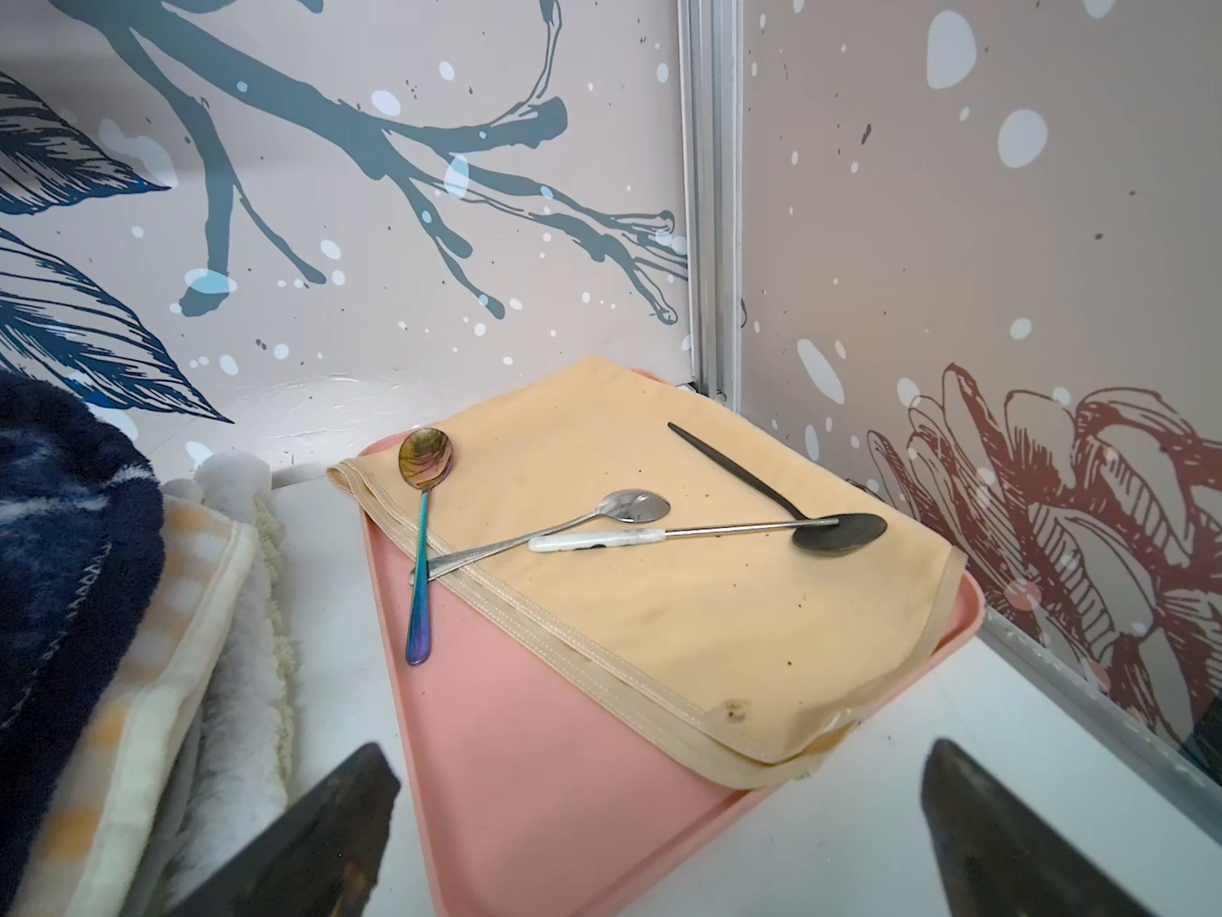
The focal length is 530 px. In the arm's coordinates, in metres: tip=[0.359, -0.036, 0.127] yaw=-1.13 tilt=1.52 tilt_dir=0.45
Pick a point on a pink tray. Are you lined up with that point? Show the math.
Pink tray: at (545, 735)
Going straight down, the gripper lands: below the image
Gap right in the image ≈ -0.051 m
Gap up in the image ≈ 0.086 m
Image right, in the arm's axes = (cos(yaw), sin(yaw)) = (cos(-1.13), sin(-1.13)) = (0.427, -0.904)
Image up, in the arm's axes = (-sin(yaw), cos(yaw)) = (0.904, 0.427)
Move = gap right · image right + gap up · image up = -0.051 · (0.427, -0.904) + 0.086 · (0.904, 0.427) = (0.056, 0.083) m
Target = tip + move = (0.359, -0.036) + (0.056, 0.083) = (0.415, 0.047) m
Length of the move = √(0.056² + 0.083²) = 0.100 m
Lined up (within 0.02 m)? 0.100 ≥ 0.02, so no
